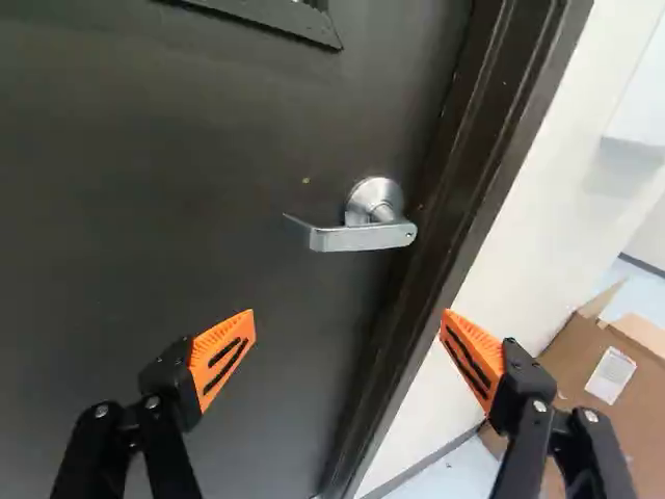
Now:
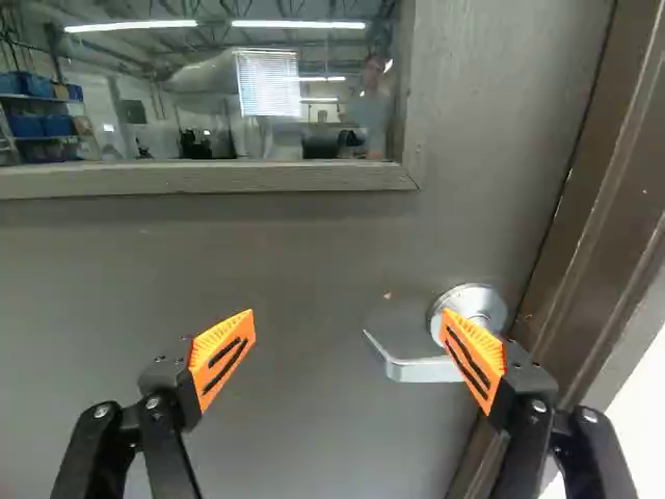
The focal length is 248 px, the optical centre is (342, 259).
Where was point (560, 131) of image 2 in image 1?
[450, 37]
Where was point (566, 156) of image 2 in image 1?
[453, 62]
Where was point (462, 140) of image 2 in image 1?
[378, 16]
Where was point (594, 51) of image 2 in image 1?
out of view
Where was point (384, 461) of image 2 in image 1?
[300, 372]
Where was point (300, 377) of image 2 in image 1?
[209, 280]
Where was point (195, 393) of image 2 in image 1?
on the gripper
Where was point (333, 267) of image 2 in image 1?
[248, 134]
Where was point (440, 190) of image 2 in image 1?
[357, 64]
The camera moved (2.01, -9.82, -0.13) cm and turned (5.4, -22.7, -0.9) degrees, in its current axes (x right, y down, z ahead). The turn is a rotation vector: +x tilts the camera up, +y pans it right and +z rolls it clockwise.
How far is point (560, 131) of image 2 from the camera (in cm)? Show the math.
Match in image 1: (450, 37)
Lens distortion: small
Without the rotation = (450, 37) rotated by (-5.4, 22.7, 0.9) degrees = (586, 20)
Disparity in y = 20 - 131 = -111 px
Pixels from centre = 20 - 259 = -239 px
Depth = (focal length * move down - pixels from centre * move ahead) / disparity = (248 * (-9.82) - (-239) * (-0.13)) / (-111) = (-2435.36 - 31.07) / (-111) = -2466.43 / (-111) = 22.2 cm
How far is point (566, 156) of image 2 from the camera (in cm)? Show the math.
Match in image 1: (453, 62)
Lens distortion: small
Without the rotation = (453, 62) rotated by (-5.4, 22.7, 0.9) degrees = (593, 47)
Disparity in y = 47 - 156 = -109 px
Pixels from centre = 47 - 259 = -212 px
Depth = (focal length * move down - pixels from centre * move ahead) / disparity = (248 * (-9.82) - (-212) * (-0.13)) / (-109) = (-2435.36 - 27.56) / (-109) = -2462.92 / (-109) = 22.6 cm
